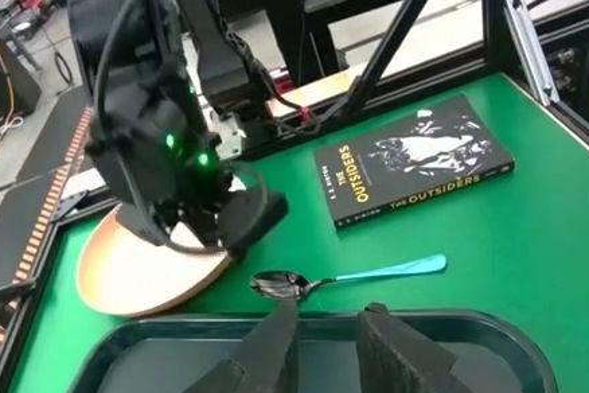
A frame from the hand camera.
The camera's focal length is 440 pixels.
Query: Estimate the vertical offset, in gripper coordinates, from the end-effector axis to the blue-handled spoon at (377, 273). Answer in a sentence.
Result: For the arm to point straight at the blue-handled spoon at (377, 273), its up/down shift in the end effector's frame is 13.8 centimeters down.
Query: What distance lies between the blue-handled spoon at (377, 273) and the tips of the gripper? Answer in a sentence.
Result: Right now, the blue-handled spoon at (377, 273) is 38.2 centimeters from the gripper tips.
